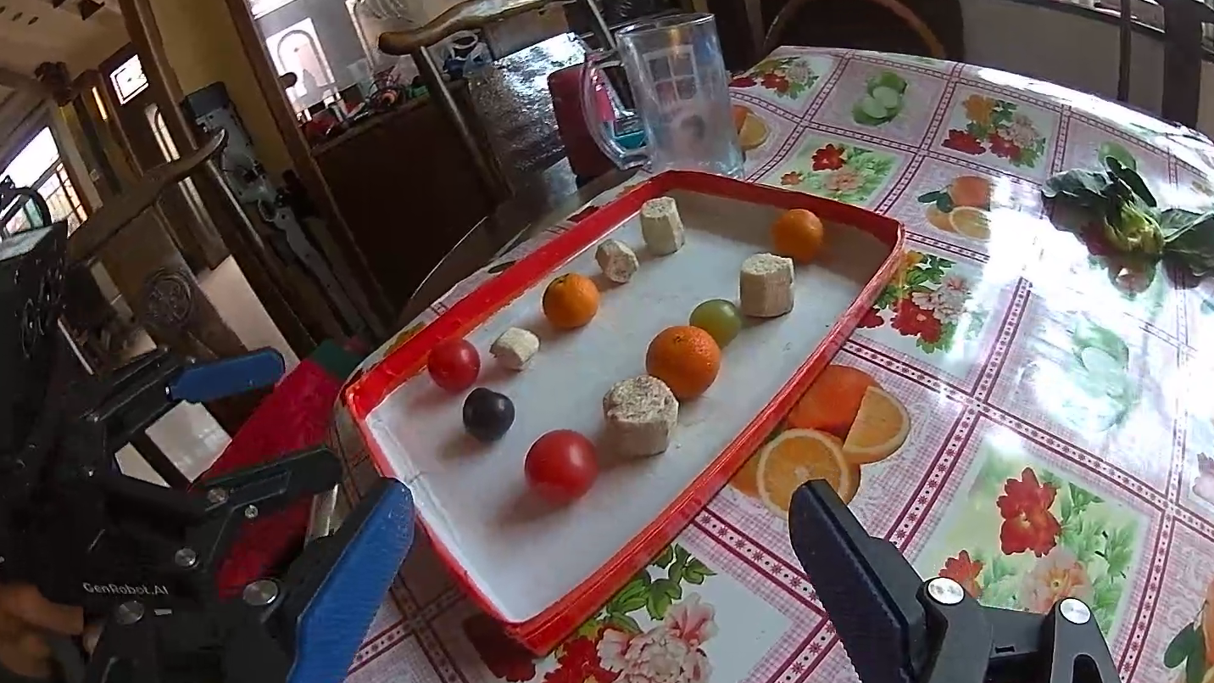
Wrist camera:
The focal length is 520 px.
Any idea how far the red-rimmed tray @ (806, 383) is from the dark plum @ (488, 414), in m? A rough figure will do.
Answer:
About 0.15 metres apart.
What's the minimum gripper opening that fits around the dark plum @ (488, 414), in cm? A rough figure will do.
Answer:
About 3 centimetres across.
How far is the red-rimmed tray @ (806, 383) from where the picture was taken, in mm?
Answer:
About 222 millimetres from the camera.
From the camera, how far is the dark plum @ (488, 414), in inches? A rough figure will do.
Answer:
I'd say 10 inches.
